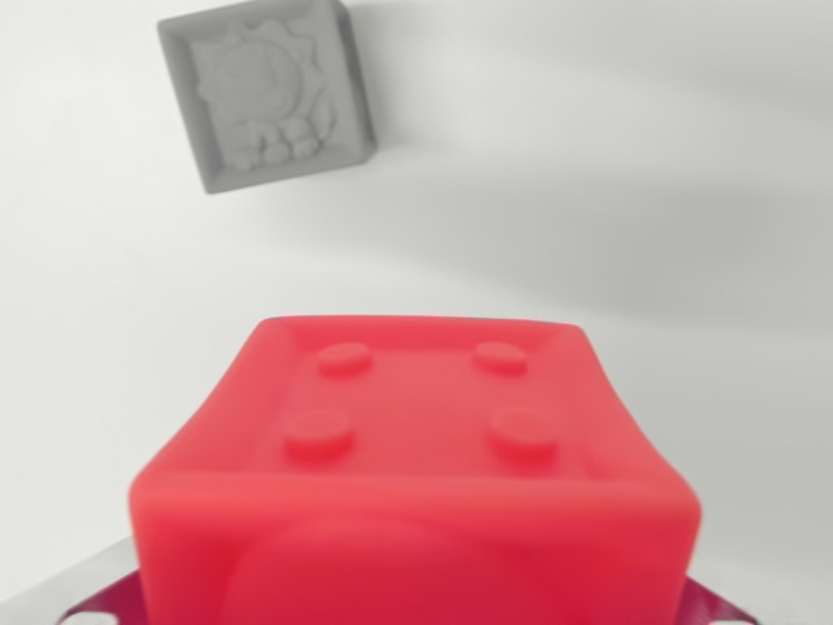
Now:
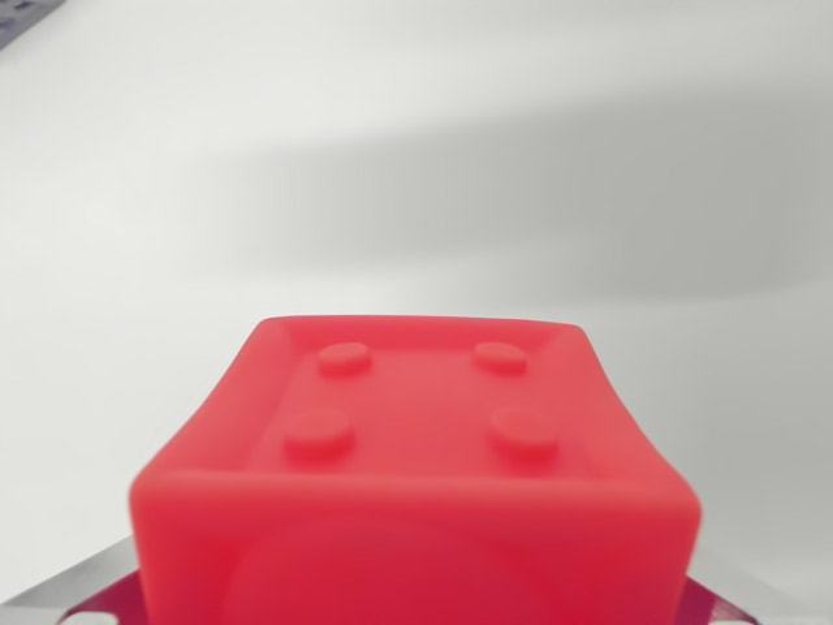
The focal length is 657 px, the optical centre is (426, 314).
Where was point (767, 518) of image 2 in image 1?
out of view
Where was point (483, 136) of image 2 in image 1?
[643, 349]
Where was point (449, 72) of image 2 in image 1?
[637, 299]
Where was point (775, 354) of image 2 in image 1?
[785, 566]
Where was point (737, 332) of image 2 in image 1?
[765, 543]
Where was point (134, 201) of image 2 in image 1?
[363, 308]
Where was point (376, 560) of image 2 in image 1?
moved
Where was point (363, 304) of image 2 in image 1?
hidden
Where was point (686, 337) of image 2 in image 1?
[729, 535]
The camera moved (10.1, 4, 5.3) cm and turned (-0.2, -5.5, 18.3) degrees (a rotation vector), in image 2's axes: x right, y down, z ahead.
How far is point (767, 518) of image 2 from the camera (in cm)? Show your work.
Same point in image 1: out of view, so can't triangulate
Estimated depth ≈ 26.6 cm
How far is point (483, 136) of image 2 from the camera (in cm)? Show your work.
Same point in image 1: (643, 349)
Lens distortion: small
Corrected for the turn = (643, 349) rotated by (0.2, 5.5, -18.3) degrees = (714, 265)
Disparity in x = 714 − 483 = 231 px
Pixels from centre = 714 − 426 = 288 px
Depth = (focal length × move right − pixels from centre × move ahead) / disparity = (657 × 10.1 − 288 × 5.3) / 231 = (6635.7 − 1526.4) / 231 = 5109.3 / 231 = 22.1 cm
